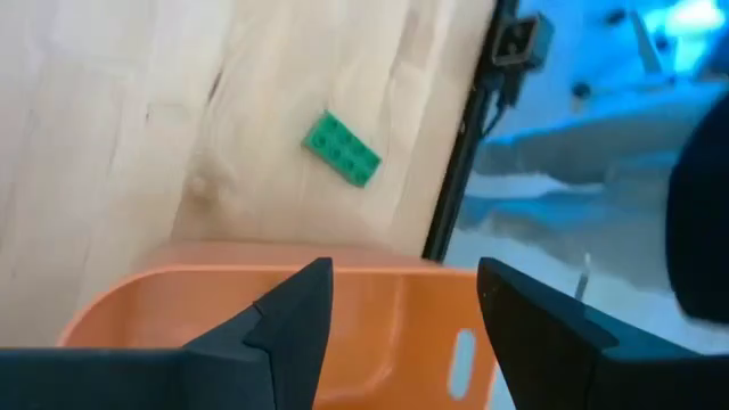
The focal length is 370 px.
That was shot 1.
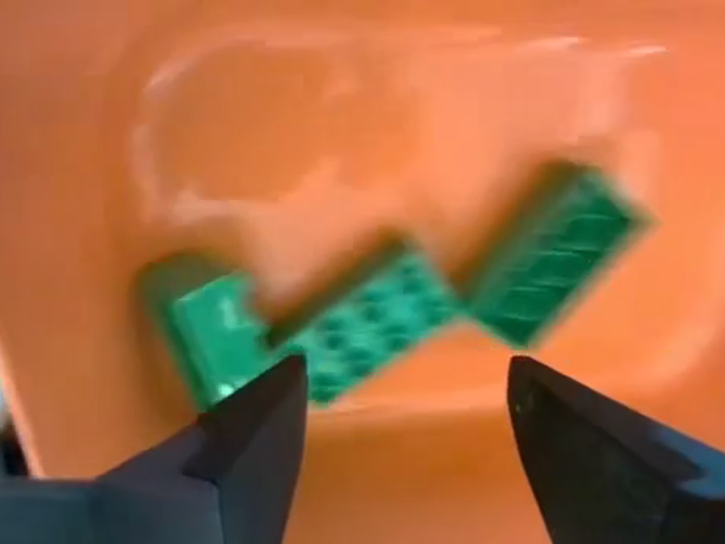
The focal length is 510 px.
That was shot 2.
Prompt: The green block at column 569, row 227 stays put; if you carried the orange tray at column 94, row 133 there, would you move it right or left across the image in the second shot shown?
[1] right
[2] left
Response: 1

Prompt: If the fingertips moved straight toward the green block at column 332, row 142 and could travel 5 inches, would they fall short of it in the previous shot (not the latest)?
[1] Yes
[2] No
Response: 1

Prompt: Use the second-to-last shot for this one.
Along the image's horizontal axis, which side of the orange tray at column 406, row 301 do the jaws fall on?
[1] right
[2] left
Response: 2

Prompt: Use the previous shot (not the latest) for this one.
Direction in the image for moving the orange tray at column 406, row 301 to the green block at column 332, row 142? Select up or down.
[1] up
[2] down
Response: 1

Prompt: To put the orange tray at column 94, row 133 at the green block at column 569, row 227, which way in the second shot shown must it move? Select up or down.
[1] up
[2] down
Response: 2

